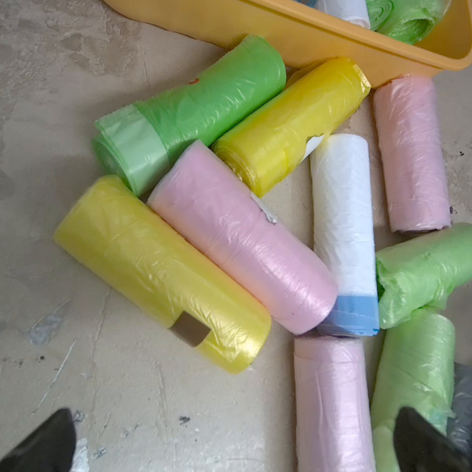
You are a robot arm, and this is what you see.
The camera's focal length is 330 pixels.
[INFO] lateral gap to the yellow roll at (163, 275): left 39 mm
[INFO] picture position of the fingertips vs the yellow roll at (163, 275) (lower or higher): lower
